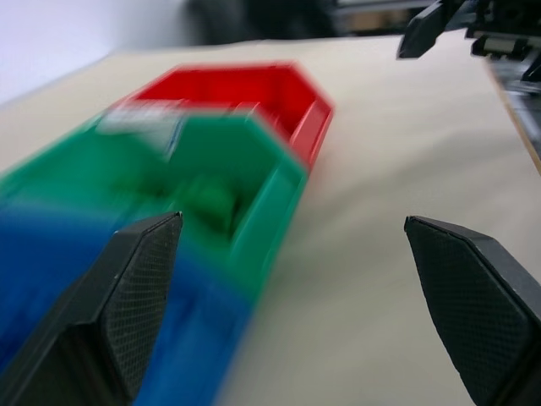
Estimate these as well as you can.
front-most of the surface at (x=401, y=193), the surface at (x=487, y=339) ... the surface at (x=487, y=339)
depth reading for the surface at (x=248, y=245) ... 0.185 metres
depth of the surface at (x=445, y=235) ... 0.081 metres
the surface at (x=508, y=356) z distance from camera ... 0.060 metres
